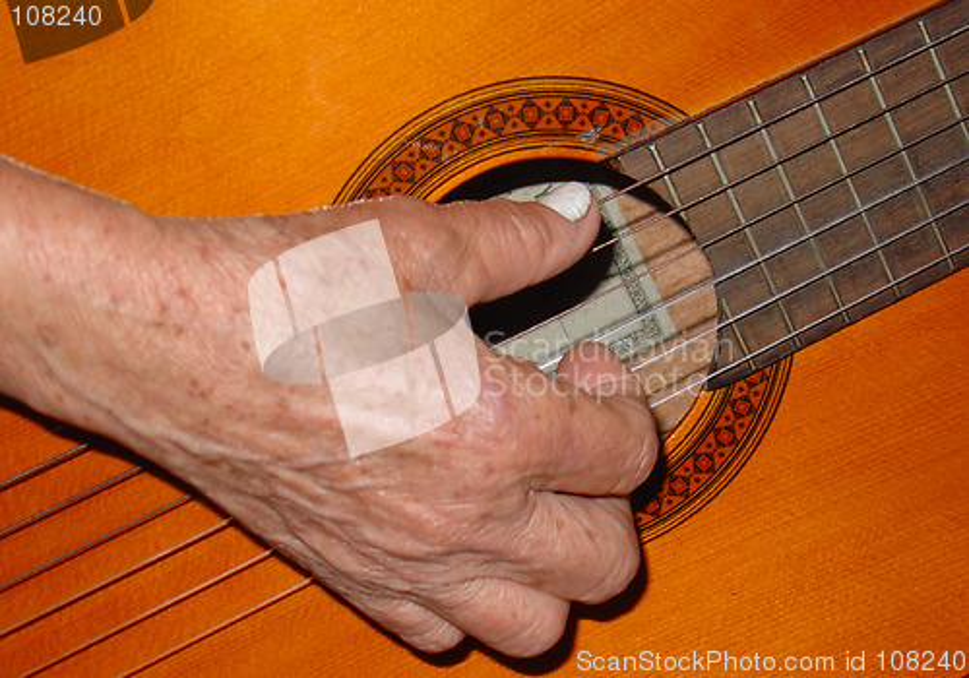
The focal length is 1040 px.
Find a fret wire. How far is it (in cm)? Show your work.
Position in the image: (793, 194)
Edge pixels: (752, 99), (845, 322)
Apparent size = sqrt((845 - 752)^2 + (322 - 99)^2) = 242 px
Physical size ≈ 5.6 cm
Depth = focal length * physical size / apparent size = 1040 * 5.6 / 242 = 24.1 cm
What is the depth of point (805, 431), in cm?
24.5
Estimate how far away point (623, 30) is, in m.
0.232
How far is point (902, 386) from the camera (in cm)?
24.3
